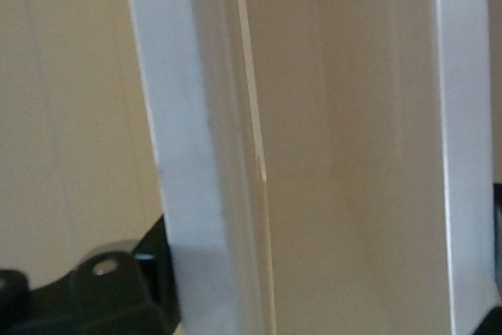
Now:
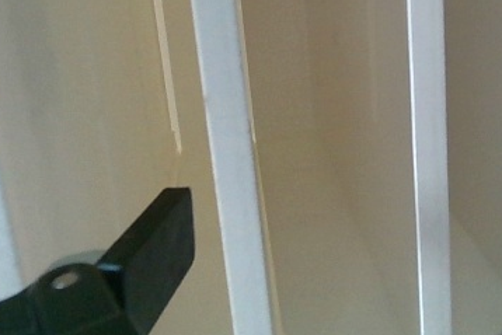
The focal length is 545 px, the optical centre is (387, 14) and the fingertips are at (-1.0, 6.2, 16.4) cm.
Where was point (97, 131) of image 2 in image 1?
[48, 190]
